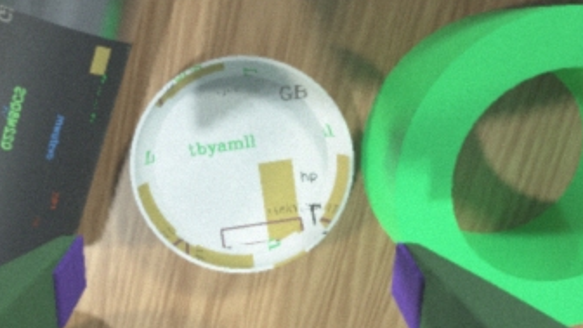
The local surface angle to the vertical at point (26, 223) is 55 deg.
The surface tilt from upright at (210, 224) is 90 deg.
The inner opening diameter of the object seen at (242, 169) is 3 inches.
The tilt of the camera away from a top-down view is 15 deg.
